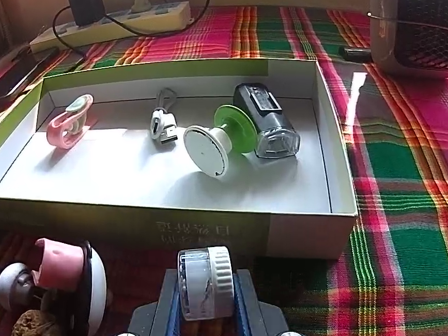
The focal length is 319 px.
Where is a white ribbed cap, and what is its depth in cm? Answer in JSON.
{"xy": [206, 285], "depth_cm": 10.9}
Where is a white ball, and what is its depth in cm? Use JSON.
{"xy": [15, 285], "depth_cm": 13.4}
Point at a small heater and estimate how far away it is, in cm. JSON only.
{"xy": [420, 17], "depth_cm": 20.5}
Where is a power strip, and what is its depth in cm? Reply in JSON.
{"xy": [110, 27], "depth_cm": 39.5}
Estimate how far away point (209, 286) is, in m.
0.108
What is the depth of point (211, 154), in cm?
17.5
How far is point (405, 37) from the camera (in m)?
0.223
